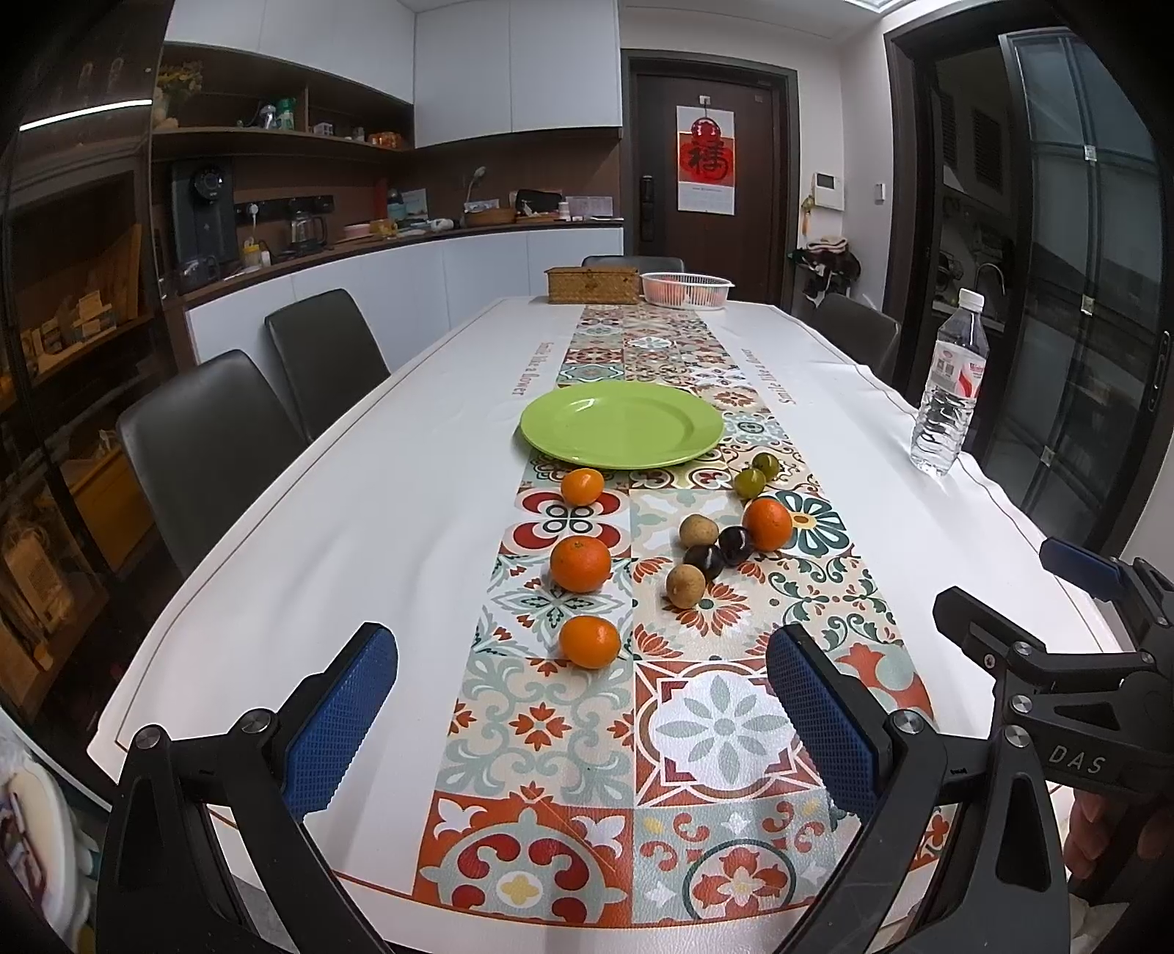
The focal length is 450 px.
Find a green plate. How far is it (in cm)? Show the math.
Pixel: (613, 425)
Endpoints: (520, 425), (723, 425)
Apparent span = 723 - 520 = 203 px
Physical span ≈ 21.8 cm
Depth = focal length · physical span / apparent span = 450 · 21.8 / 203 = 48.3 cm
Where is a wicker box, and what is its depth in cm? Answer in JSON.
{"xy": [572, 282], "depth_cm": 115.6}
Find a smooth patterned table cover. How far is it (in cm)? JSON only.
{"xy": [519, 796], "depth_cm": 18.5}
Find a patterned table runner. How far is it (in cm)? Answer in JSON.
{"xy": [650, 789], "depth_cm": 18.7}
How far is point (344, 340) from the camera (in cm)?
110.3
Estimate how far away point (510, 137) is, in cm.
166.8
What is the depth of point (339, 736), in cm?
7.4
